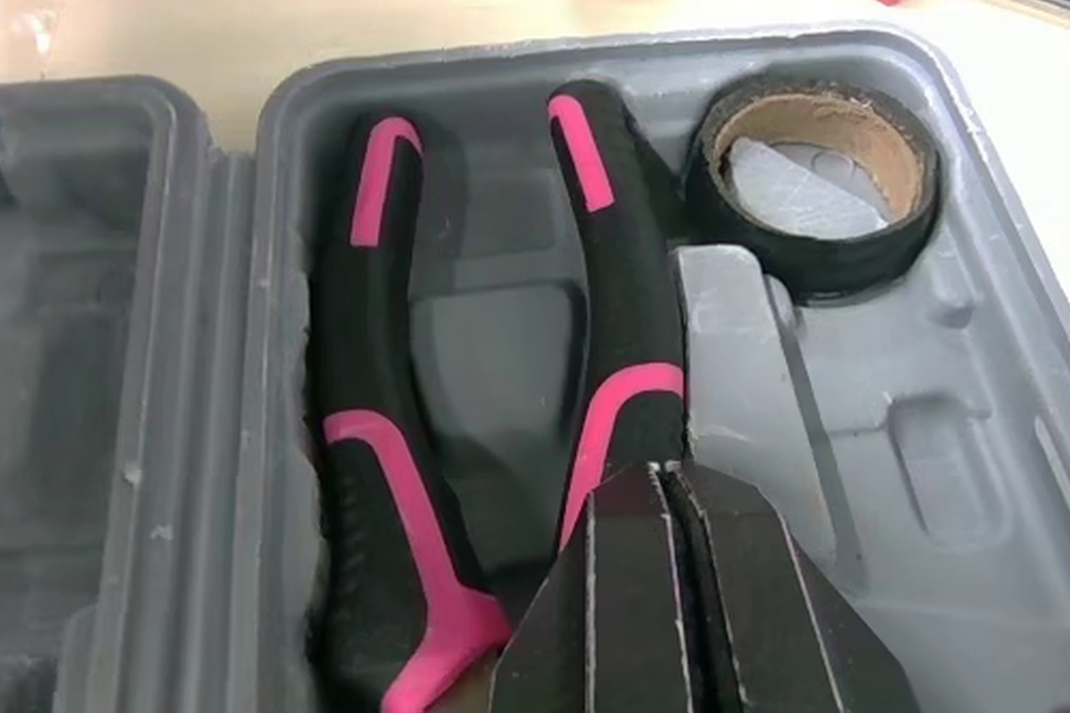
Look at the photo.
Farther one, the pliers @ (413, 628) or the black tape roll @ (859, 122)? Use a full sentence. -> Of the pliers @ (413, 628) and the black tape roll @ (859, 122), the one with the larger depth is the black tape roll.
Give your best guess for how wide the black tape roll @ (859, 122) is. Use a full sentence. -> The black tape roll @ (859, 122) is roughly 1.5 inches across.
